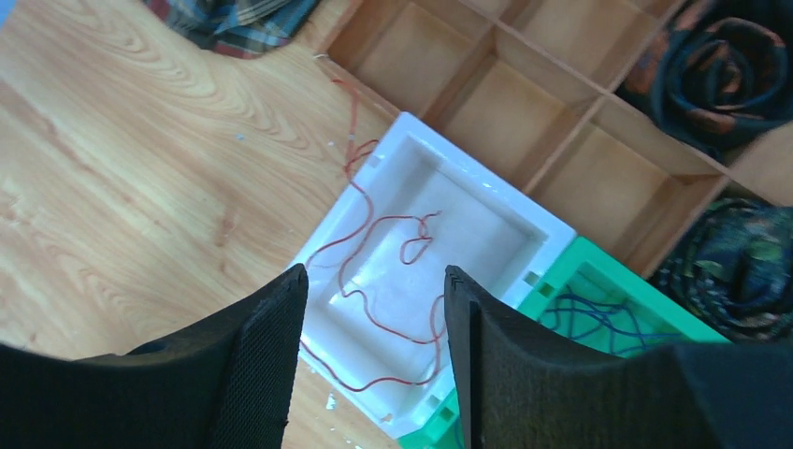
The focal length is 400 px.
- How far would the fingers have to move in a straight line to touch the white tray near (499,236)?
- Approx. 17.1 centimetres.
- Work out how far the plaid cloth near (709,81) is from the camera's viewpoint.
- Approx. 22.9 centimetres.
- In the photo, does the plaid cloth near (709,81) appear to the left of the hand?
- No.
